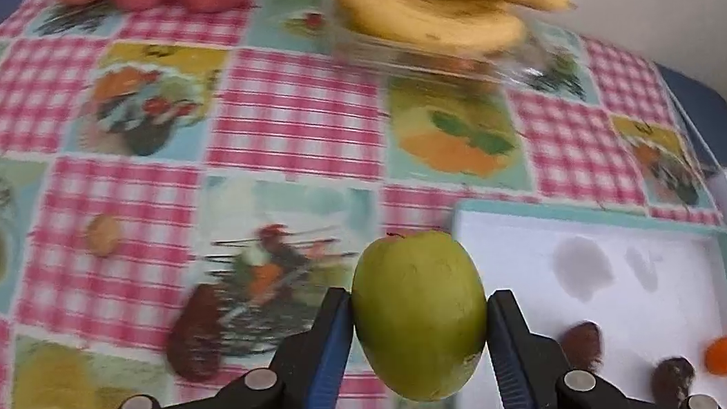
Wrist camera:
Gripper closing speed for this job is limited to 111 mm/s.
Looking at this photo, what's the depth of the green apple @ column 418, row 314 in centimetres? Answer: 9.9 centimeters.
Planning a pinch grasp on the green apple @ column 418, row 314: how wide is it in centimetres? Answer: 3.5 centimeters.
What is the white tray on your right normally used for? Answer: Holding or carrying items
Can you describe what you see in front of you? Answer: A gripper holds a green, apple-like fruit above a table covered with a patchwork of pink checks and food pictures, with a white tray at the right and bananas in a clear container at the back.
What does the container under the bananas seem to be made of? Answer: Clear plastic
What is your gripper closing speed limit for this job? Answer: My gripper closing speed is limited to 111 mm/s.
